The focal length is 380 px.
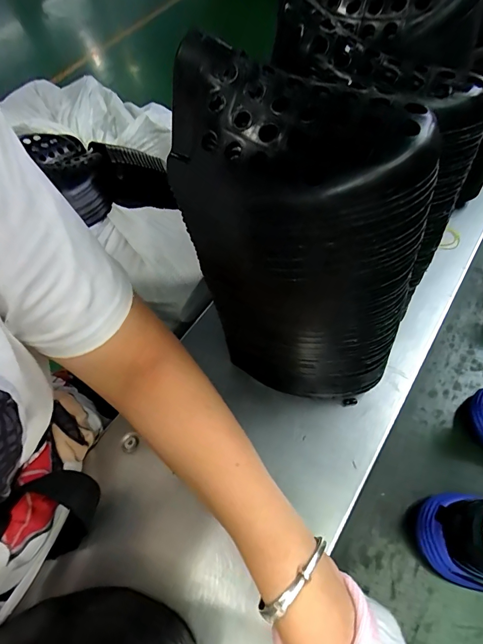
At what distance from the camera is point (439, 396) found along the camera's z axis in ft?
1.338

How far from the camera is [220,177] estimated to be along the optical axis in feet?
0.725

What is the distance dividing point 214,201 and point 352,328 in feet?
0.442

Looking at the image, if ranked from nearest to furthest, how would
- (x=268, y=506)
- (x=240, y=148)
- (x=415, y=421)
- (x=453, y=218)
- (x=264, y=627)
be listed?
(x=240, y=148)
(x=268, y=506)
(x=264, y=627)
(x=415, y=421)
(x=453, y=218)

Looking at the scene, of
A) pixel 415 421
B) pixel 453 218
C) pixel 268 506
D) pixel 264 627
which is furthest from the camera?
pixel 453 218

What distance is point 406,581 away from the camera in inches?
12.92

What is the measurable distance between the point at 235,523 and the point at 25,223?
216mm

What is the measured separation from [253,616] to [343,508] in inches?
4.38

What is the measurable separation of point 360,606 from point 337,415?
0.172 m

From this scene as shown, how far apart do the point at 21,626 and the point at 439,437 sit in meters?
0.392

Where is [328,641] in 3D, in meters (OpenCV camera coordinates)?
(0.050, 0.182, 0.214)

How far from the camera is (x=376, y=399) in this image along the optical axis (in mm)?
388

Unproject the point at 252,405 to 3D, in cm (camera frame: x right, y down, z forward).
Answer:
(1.1, 8.8, 39.3)

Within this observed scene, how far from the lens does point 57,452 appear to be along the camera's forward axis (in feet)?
1.125

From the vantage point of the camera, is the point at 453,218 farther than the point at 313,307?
Yes

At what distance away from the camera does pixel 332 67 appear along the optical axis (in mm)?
238

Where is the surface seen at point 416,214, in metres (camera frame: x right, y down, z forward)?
(0.095, -0.058, 0.205)

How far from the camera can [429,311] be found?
1.462 feet

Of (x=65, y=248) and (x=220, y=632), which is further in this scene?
(x=220, y=632)

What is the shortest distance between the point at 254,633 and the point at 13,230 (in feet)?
1.073

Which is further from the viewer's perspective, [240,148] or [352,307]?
[352,307]

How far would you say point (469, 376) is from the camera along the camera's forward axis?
41.3cm

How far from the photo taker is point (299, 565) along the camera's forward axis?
0.747ft
